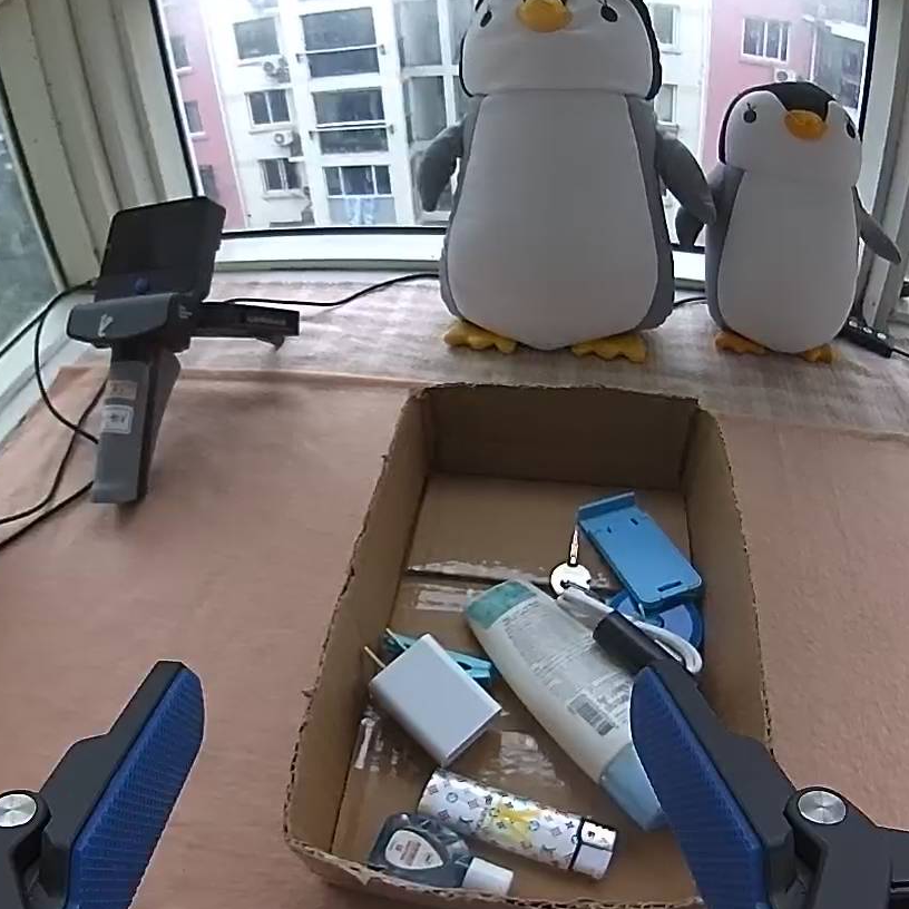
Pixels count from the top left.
Which side of centre would the bright blue plastic phone stand located at column 637, row 551 appear on in a copy of this photo wrongly mirrored left-to-right twice, right or left?
Right.
To push the bright blue plastic phone stand located at column 637, row 551 off the nearer of the photo's left and right edges, which side of it do I poke, right or left?
Left.
